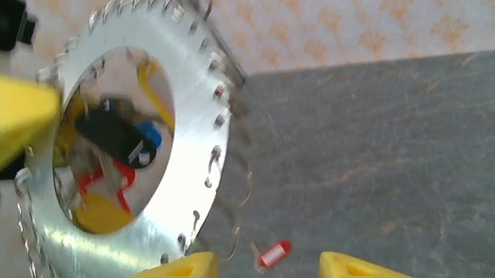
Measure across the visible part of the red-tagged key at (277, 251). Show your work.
Physical size ≈ 5.0 cm
Opposite edges: (259, 266), (290, 242)
Apparent size = √((290 − 259)² + (266 − 242)²) = 39 px
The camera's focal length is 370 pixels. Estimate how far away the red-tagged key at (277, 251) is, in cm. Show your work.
Distance = focal length × physical size / apparent size = 370 × 5.0 / 39 = 47.4 cm
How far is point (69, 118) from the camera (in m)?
0.198
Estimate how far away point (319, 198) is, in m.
0.522
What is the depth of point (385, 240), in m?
0.419
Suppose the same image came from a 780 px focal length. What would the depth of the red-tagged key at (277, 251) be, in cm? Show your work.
Distance = focal length × physical size / apparent size = 780 × 5.0 / 39 = 100.0 cm
